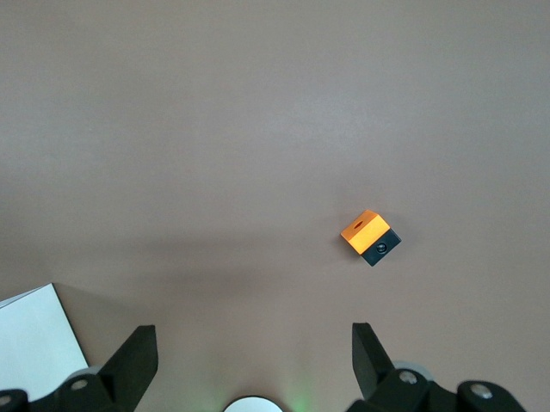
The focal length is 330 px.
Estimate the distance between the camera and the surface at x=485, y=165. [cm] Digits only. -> 63.6
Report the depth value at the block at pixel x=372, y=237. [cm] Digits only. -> 57.6
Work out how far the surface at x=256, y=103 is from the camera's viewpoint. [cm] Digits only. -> 62.5
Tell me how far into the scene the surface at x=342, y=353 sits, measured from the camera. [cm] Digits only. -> 68.1
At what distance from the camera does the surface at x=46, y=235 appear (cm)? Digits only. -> 65.5
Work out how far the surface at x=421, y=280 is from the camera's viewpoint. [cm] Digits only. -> 66.2
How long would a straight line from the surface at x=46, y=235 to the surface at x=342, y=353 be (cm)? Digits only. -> 63.9
